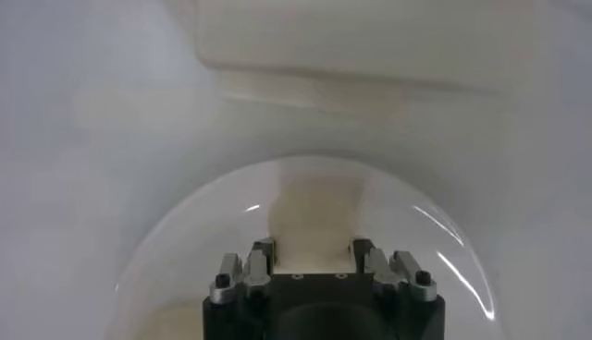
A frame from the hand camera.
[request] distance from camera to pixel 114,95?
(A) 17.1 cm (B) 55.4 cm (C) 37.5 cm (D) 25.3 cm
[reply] D
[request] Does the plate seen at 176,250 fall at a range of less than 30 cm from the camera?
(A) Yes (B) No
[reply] A
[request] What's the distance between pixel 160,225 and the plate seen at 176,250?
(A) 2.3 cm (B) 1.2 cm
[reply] A
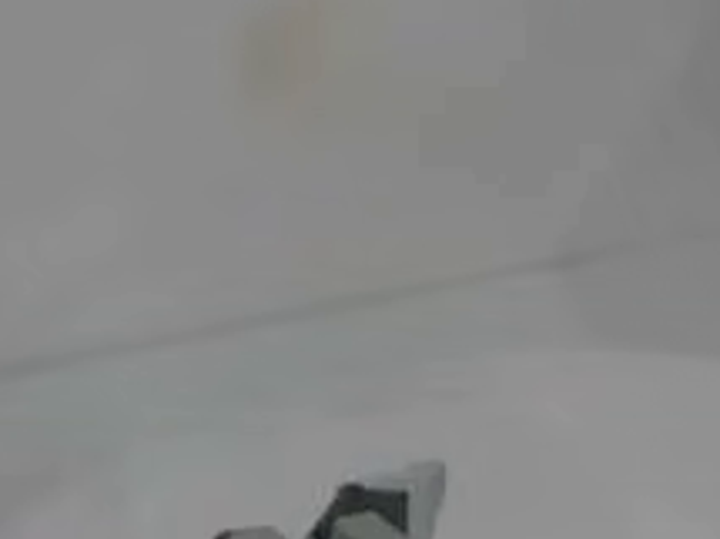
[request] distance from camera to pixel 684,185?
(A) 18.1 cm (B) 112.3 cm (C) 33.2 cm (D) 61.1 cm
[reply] D
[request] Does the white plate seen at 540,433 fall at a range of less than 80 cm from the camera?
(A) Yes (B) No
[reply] A
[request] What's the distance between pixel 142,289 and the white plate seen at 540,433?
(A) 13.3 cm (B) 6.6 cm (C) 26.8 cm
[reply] C
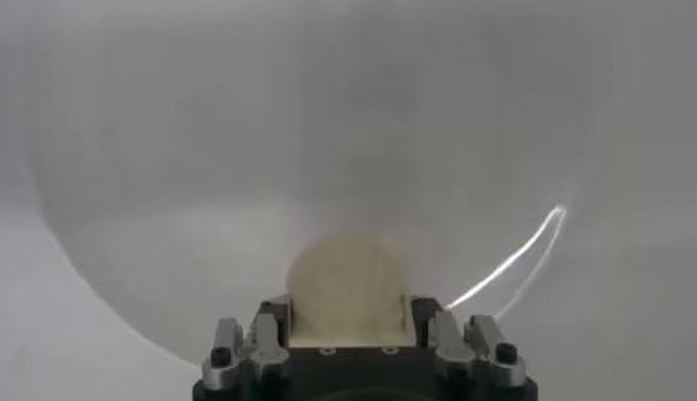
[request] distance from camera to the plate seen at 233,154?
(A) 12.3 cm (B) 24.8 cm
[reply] B
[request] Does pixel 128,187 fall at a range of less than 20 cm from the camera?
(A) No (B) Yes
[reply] A
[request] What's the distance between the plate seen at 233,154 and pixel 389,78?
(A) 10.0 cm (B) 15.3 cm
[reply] A
